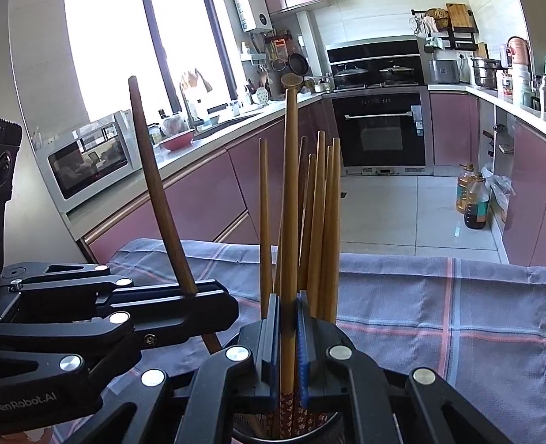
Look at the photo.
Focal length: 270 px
Query: Point <325, 131> is how far from the blue-grey plaid cloth at <482, 327>?
Result: About 2.24 meters
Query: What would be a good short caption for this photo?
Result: Robot gripper at a chopstick holder in a kitchen
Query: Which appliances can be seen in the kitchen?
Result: A microwave, a built-in oven, a stovetop and a range hood
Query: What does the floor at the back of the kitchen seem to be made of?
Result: It seems to be made of large, pale, glossy tiles.
Query: I want the one farther from the camera, point <210, 29> or the blue-grey plaid cloth at <482, 327>.
Result: Point <210, 29>
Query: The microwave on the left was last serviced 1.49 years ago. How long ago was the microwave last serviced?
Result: It was last serviced 1.49 years ago.
